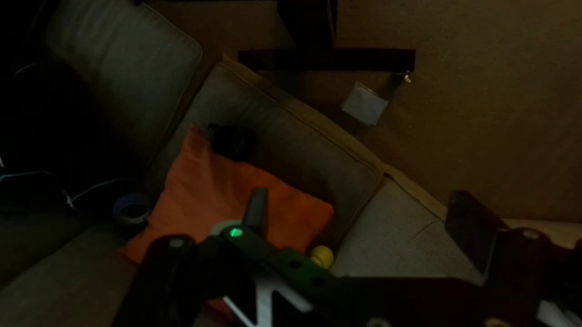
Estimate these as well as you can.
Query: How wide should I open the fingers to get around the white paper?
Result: 14.1 cm
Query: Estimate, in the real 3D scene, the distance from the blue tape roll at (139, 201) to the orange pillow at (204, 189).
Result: 22.0 cm
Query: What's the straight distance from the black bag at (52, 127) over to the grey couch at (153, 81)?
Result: 26.9 cm
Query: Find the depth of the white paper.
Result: 126.6 cm
